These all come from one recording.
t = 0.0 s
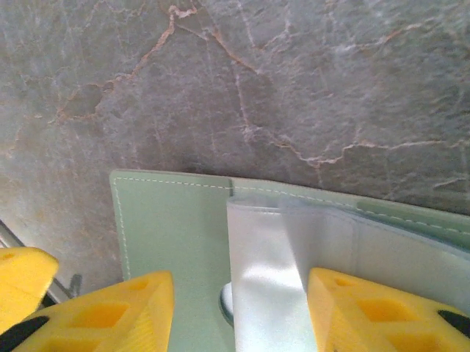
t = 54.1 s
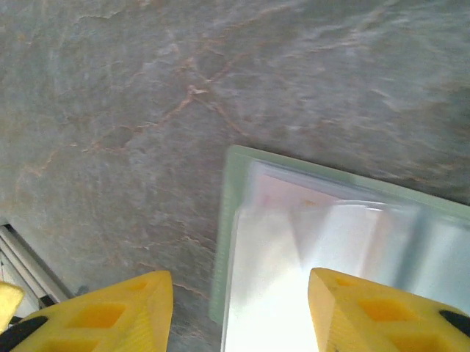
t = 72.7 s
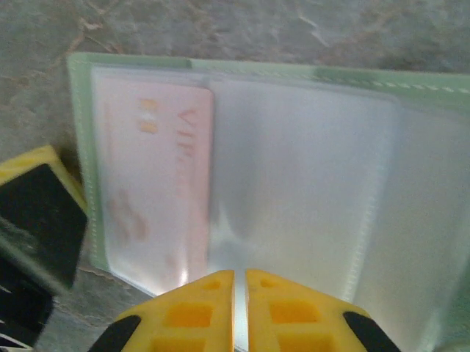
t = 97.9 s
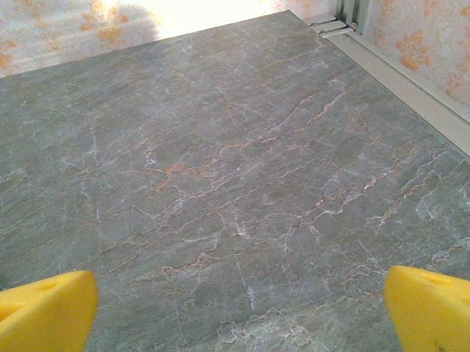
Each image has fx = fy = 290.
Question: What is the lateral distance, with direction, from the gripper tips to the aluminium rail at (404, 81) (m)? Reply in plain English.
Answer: Close to 0.171 m to the right.

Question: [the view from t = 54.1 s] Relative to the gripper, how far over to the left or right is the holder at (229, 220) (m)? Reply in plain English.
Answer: Roughly 0.005 m to the left for the holder at (229, 220).

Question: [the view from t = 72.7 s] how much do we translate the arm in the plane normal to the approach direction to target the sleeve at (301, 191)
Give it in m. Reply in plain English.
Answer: Correction is 0.020 m to the right and 0.027 m up.

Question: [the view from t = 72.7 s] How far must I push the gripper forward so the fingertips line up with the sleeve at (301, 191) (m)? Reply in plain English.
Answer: About 0.013 m along the axis.

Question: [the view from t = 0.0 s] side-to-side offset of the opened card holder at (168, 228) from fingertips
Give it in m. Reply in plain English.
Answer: Just about 0.035 m to the left.

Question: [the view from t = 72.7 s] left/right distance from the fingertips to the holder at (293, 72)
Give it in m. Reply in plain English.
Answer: Roughly 0.016 m to the right.

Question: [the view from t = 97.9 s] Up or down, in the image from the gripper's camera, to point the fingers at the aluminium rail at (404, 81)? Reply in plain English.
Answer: The gripper should go up.

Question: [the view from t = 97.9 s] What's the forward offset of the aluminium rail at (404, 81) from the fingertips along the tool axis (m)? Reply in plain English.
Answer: I'd say 0.237 m.

